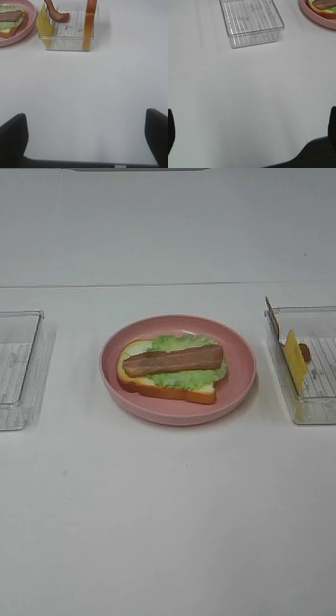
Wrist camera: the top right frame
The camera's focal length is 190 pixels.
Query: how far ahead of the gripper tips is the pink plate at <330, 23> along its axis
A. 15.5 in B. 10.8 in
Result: A.
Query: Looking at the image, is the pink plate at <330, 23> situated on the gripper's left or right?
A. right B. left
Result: A.
